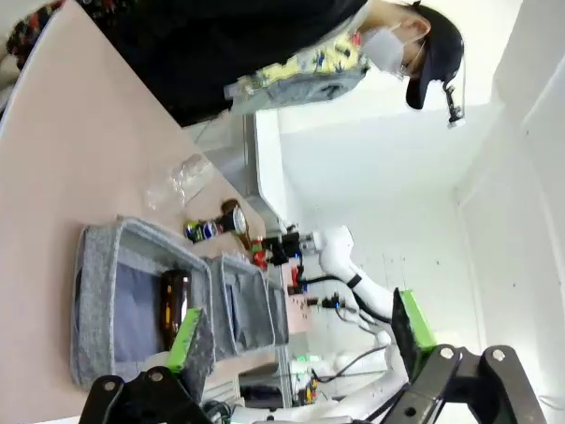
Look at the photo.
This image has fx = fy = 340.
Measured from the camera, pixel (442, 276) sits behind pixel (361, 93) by 1.35 metres.
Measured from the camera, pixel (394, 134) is 2.45 metres away.
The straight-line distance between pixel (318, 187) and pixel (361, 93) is 1.26 metres.
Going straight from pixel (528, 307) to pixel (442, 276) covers 1.19 metres.
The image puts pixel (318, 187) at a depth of 3.31 metres.
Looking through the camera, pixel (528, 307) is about 2.45 metres away.
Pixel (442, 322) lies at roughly 3.40 metres from the camera.
